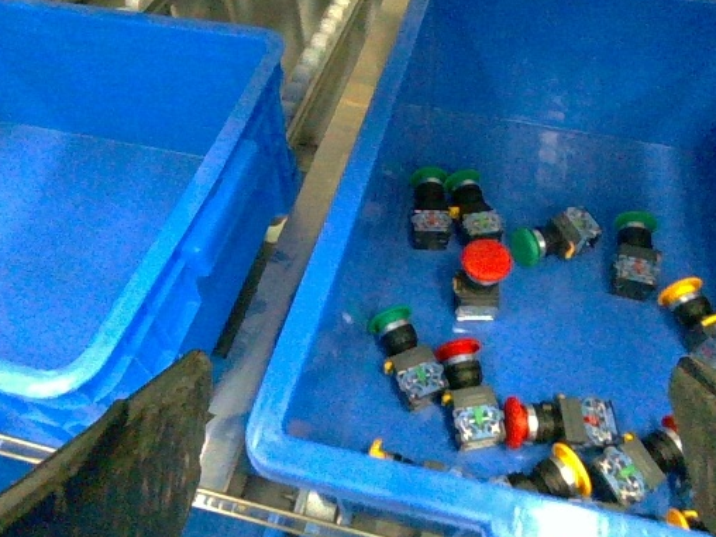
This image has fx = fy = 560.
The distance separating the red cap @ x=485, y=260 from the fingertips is 355 mm.
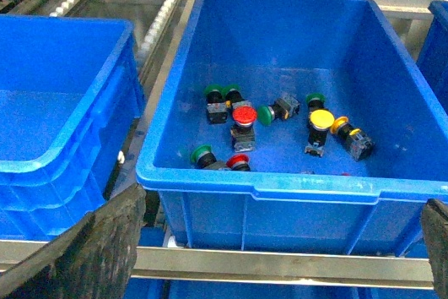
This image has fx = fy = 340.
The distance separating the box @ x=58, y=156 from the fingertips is 334 mm.
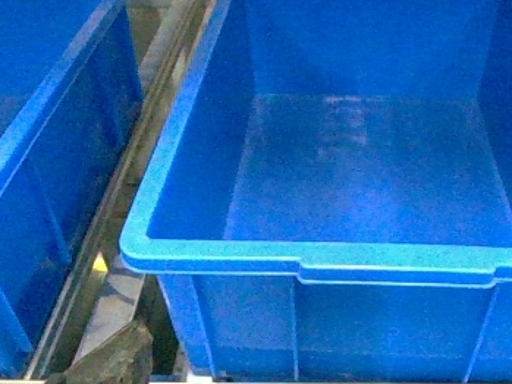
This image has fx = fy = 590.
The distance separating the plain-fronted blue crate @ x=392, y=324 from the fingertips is 336 mm.
